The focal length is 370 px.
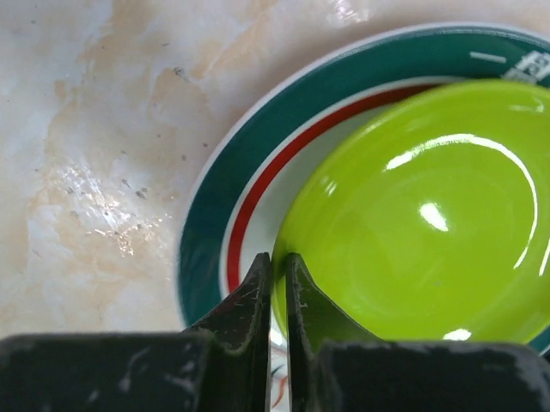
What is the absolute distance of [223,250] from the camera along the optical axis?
0.526 feet

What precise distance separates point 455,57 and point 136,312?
0.587 ft

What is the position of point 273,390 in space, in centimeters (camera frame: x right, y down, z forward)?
(-0.1, 11.0, 21.9)

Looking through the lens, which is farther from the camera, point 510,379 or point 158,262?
point 158,262

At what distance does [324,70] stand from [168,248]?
3.98 inches

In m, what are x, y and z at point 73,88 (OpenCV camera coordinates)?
(-0.071, -0.042, 0.134)

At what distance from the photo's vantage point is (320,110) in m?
0.138

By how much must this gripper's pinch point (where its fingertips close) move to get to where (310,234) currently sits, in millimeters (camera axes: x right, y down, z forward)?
(12, -10, 5)

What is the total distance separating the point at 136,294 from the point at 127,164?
0.067 meters

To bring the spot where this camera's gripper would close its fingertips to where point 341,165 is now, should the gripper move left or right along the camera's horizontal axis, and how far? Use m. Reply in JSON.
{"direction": "right", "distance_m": 0.023}

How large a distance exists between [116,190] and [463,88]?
0.457 feet

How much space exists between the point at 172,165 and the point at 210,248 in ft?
0.124

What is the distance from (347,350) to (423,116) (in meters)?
0.123

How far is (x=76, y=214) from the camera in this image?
158 millimetres

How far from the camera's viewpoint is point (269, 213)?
0.521ft

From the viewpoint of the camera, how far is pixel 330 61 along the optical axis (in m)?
0.130

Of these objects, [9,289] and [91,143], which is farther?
[9,289]

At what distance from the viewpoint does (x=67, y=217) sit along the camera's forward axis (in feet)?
0.518

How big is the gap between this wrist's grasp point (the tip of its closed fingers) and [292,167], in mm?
37

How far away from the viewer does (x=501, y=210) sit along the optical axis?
16.4 centimetres

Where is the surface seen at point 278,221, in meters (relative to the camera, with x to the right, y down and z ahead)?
(0.002, 0.007, 0.163)

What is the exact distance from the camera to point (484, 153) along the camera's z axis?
15.0 cm

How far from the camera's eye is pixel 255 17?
0.419ft

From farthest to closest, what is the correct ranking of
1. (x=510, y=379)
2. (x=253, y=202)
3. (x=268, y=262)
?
1. (x=253, y=202)
2. (x=268, y=262)
3. (x=510, y=379)

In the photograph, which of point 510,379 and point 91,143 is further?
point 91,143

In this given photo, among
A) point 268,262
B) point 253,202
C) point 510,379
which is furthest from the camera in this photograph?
point 253,202

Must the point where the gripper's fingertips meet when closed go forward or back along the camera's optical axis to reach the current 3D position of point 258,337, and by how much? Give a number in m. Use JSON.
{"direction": "back", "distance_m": 0.080}
